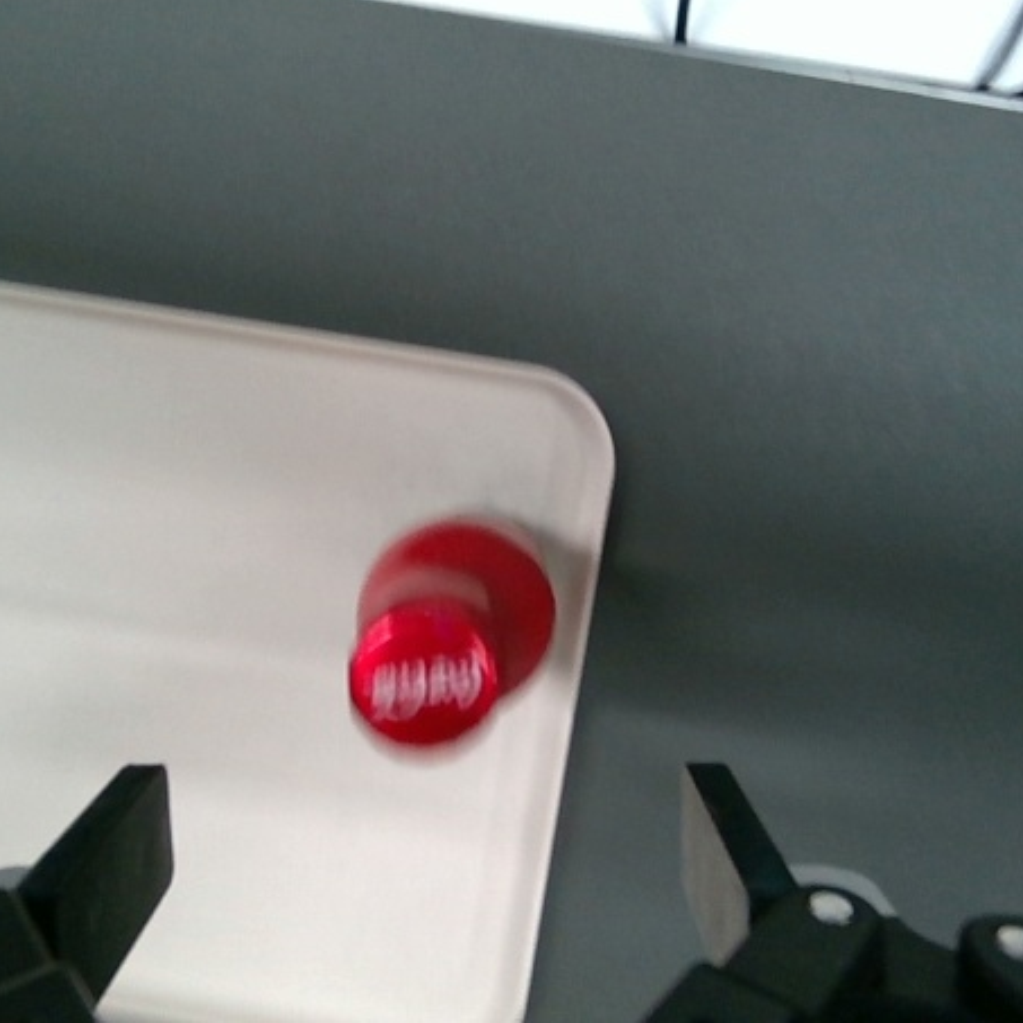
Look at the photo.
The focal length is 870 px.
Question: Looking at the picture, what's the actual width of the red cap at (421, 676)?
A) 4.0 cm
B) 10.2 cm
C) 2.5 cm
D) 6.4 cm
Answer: C

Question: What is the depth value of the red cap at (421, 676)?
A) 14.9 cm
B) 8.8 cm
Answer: A

